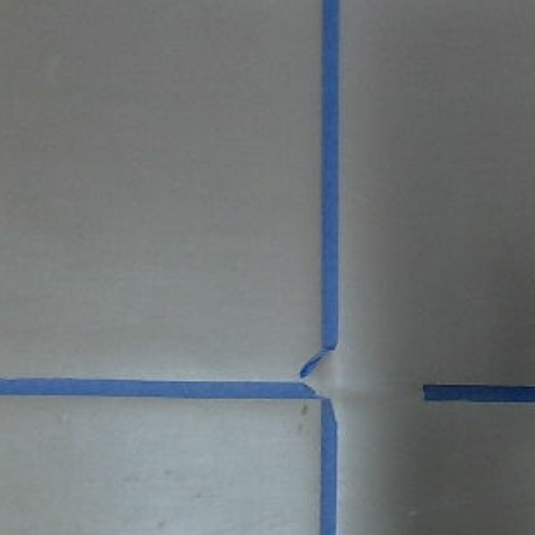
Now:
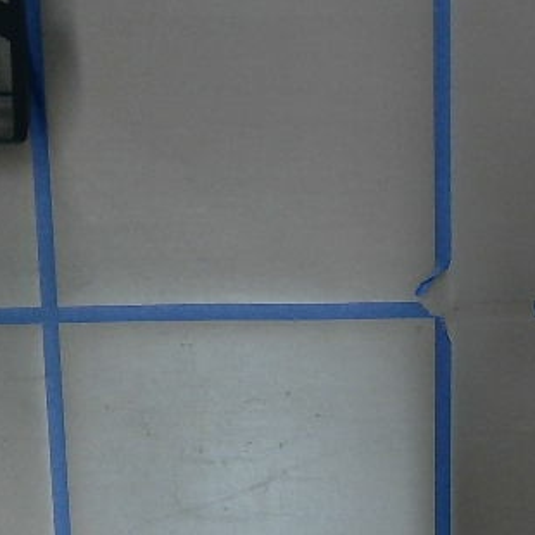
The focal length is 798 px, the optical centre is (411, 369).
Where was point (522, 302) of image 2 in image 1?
[410, 386]
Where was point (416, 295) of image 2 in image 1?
[302, 376]
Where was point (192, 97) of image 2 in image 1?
[73, 168]
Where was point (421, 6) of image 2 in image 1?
[311, 83]
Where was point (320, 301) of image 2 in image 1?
[202, 379]
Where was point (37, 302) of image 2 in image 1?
out of view
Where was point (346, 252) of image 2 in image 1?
[230, 330]
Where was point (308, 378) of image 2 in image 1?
[189, 458]
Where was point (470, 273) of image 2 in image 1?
[357, 355]
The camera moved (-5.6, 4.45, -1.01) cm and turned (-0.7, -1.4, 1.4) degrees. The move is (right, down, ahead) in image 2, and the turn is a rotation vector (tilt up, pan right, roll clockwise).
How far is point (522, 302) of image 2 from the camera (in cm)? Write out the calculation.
Same point in image 1: (410, 386)
Lens distortion: small
Without the rotation = (410, 386) rotated by (0.7, 1.4, -1.4) degrees = (430, 376)
Parallax in x = 430 - 522 = -92 px
Pixels from centre = 430 - 411 = 19 px
Depth = (focal length × move right - pixels from centre × move ahead) / parallax = (798 × (-5.6) - 19 × (-1.01)) / (-92) = (-4468.8 - (-19.19)) / (-92) = -4449.61 / (-92) = 48.4 cm
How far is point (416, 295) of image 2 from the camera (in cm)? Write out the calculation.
Same point in image 1: (302, 376)
Lens distortion: small
Without the rotation = (302, 376) rotated by (0.7, 1.4, -1.4) degrees = (322, 369)
Parallax in x = 322 - 416 = -94 px
Pixels from centre = 322 - 411 = -89 px
Depth = (focal length × move right - pixels from centre × move ahead) / parallax = (798 × (-5.6) - (-89) × (-1.01)) / (-94) = (-4468.8 - 89.89) / (-94) = -4558.69 / (-94) = 48.5 cm
